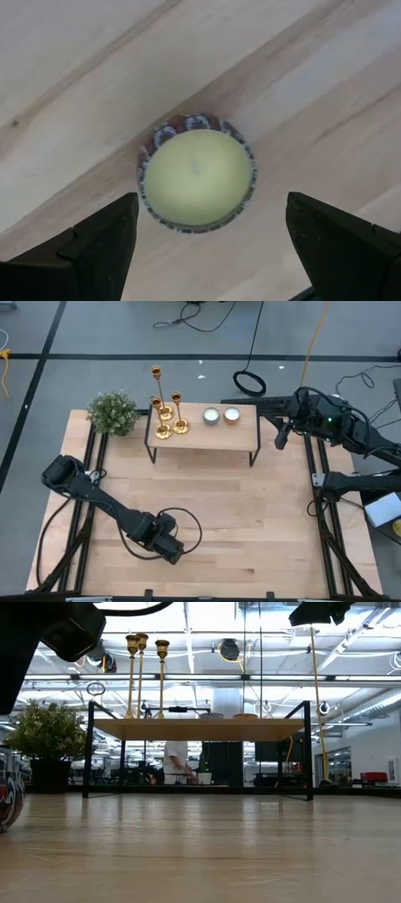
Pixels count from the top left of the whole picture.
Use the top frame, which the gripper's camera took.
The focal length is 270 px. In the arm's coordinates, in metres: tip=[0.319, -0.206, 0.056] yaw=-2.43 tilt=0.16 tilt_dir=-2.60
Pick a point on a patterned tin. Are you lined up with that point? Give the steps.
Patterned tin: at (197, 177)
Where the gripper would land: (194, 169)
Offset right in the image ≈ 0.002 m
Offset up in the image ≈ -0.006 m
Image right, in the arm's axes = (cos(yaw), sin(yaw)) = (cos(-2.43), sin(-2.43)) = (-0.757, -0.653)
Image up, in the arm's axes = (-sin(yaw), cos(yaw)) = (0.653, -0.757)
Move = offset right × image right + offset up × image up = 0.002 × (-0.757, -0.653) + (-0.006) × (0.653, -0.757) = (-0.005, 0.003) m
Goal = tip + move = (0.319, -0.206) + (-0.005, 0.003) = (0.314, -0.203) m
Length of the move = √((-0.005)² + 0.003²) = 0.006 m
Lined up (within 0.02 m)? 0.006 < 0.02, so yes
